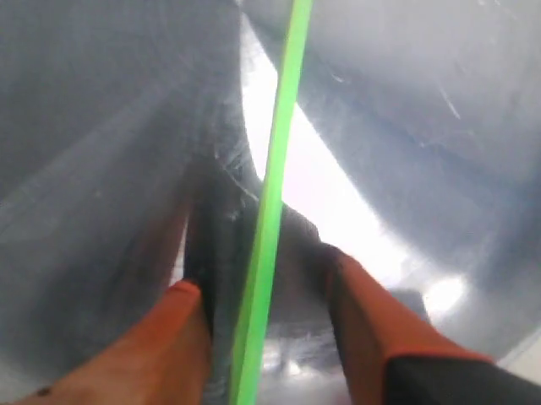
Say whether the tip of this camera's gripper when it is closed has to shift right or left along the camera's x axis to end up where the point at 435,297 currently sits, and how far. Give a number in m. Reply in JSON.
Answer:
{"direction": "right", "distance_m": 0.053}

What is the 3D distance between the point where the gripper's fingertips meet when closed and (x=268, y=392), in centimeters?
2.9

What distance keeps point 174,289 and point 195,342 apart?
13 millimetres

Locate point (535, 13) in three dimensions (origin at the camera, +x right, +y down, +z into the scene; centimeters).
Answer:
(8.2, -5.3, 12.9)

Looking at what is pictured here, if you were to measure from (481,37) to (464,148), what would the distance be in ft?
0.110

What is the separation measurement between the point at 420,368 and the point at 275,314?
62 mm

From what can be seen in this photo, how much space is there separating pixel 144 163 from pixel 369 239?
6.9cm

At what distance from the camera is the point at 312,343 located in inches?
4.94

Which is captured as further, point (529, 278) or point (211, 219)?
point (529, 278)

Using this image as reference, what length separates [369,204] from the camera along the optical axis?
4.94 inches

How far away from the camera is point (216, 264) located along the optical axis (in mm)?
114

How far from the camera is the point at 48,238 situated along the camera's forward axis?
0.368 ft

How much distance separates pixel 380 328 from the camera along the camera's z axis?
7.9cm

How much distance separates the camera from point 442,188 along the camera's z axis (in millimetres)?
129

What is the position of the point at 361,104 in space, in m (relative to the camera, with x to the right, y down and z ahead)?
(0.027, -0.024, 0.122)

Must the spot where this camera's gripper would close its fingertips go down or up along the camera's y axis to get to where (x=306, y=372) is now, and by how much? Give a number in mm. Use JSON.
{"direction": "down", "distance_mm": 24}

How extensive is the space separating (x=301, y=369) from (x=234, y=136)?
0.072 meters

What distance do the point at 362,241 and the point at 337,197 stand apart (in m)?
0.016

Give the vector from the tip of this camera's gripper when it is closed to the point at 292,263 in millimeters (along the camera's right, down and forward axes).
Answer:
(7, -9, 1)

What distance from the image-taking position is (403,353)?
7.0cm

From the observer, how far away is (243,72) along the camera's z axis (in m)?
0.114

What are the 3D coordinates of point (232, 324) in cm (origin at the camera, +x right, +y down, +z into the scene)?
(-1.0, 3.9, 11.6)

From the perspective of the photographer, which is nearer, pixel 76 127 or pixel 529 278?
pixel 76 127

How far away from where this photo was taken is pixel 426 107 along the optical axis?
4.93 inches

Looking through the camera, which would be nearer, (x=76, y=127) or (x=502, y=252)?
(x=76, y=127)
